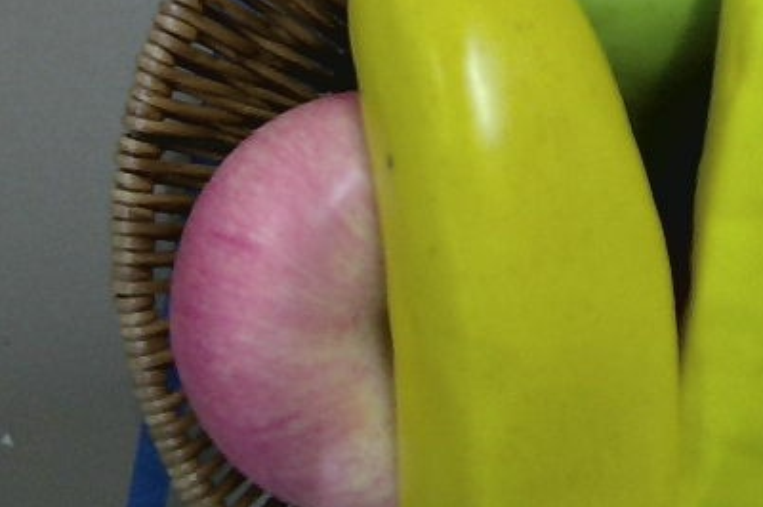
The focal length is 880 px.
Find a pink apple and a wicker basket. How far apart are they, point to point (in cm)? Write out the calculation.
Pink apple: at (277, 290), depth ≈ 14.7 cm
Wicker basket: at (248, 42), depth ≈ 20.3 cm
Gap in the image plane ≈ 5.0 cm
Depth gap = 20.3 - 14.7 = 5.6 cm
Straight-line distance = √(gap in the image plane² + depth gap²) = √(5.0² + 5.6²) = 7.5 cm
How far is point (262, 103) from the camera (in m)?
0.213
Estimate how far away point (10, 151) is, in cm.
23.0
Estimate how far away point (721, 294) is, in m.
0.125
